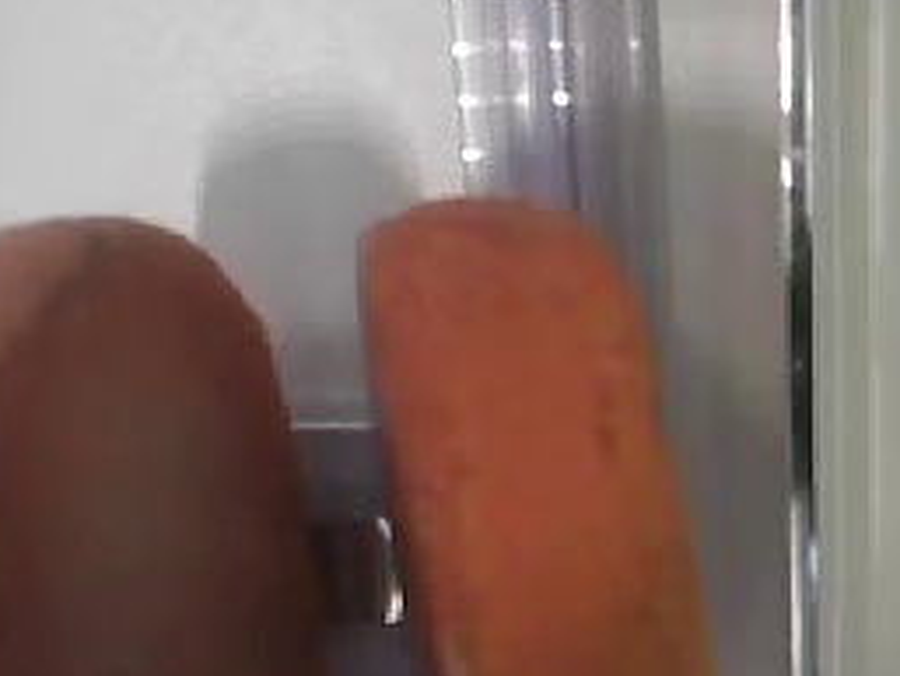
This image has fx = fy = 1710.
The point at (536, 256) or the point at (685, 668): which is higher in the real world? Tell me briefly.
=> The point at (685, 668) is higher.
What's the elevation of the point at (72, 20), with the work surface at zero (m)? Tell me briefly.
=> Its height is 0.000 m.
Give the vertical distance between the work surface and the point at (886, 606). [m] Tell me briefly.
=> It's 0.000 m up.
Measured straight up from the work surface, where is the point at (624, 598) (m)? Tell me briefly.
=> Its height is 0.090 m.
